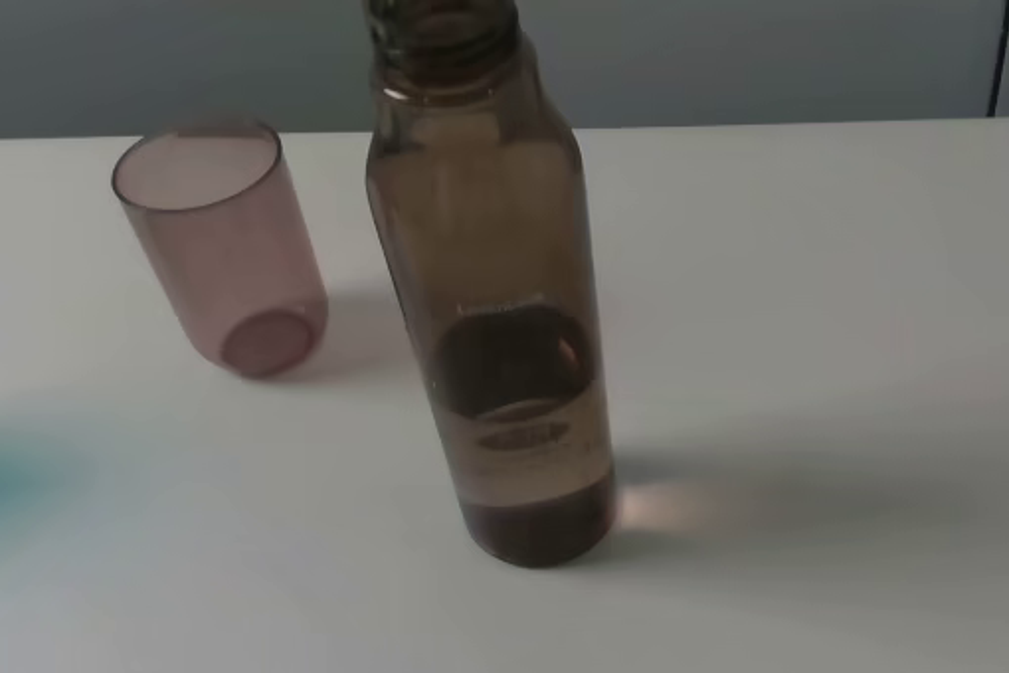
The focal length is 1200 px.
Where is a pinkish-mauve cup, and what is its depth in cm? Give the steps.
Position in the image: (222, 246)
Edge pixels: (186, 129), (260, 380)
Apparent size = √((260 − 186)² + (380 − 129)²) = 262 px
True size ≈ 11.7 cm
Distance from the camera = focal length × true size / apparent size = 1200 × 11.7 / 262 = 53.6 cm
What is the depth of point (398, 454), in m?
0.536
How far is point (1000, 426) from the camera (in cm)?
53.4
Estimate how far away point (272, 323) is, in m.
0.563
